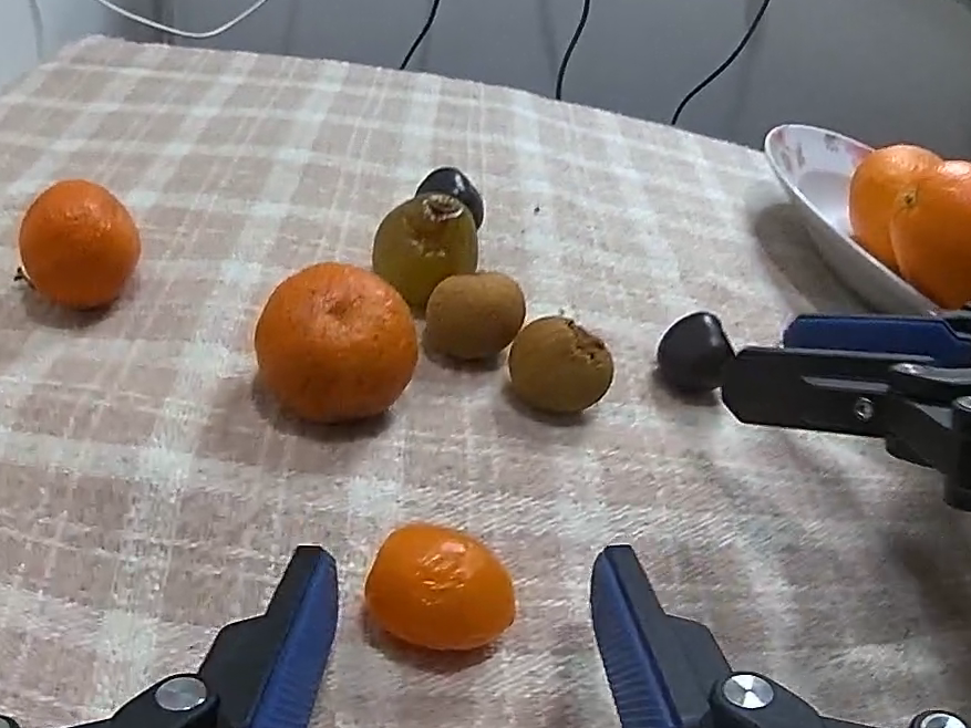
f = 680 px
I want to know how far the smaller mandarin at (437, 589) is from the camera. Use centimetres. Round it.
12 centimetres
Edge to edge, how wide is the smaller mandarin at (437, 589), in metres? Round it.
0.03 metres
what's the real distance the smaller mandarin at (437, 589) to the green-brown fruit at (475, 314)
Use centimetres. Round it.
8 centimetres
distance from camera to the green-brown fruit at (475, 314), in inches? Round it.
7 inches
